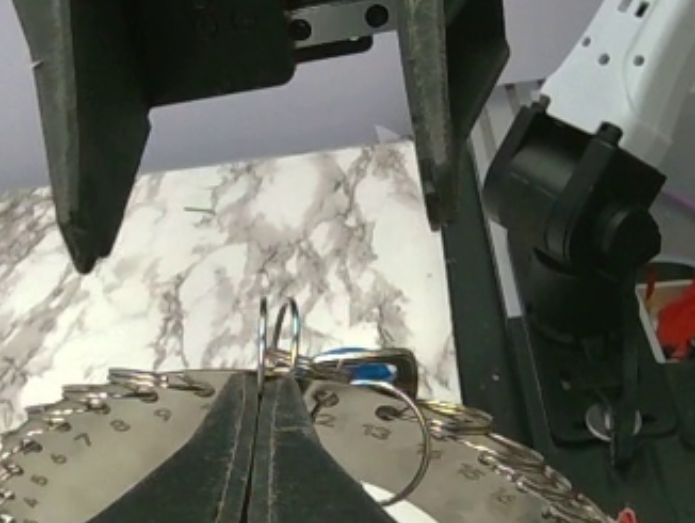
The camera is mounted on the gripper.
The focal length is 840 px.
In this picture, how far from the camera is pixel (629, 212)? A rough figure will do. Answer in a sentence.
Pixel (629, 212) is at a depth of 17 inches.
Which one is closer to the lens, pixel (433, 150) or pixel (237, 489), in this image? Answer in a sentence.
Weighing pixel (433, 150) against pixel (237, 489) for camera distance, the nearer is pixel (237, 489).
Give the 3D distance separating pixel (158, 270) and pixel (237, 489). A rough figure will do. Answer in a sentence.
The distance separating pixel (158, 270) and pixel (237, 489) is roughly 23 inches.
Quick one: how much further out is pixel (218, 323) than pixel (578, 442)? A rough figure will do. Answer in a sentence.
Seen from the camera, pixel (218, 323) lies further off than pixel (578, 442) by about 5 inches.
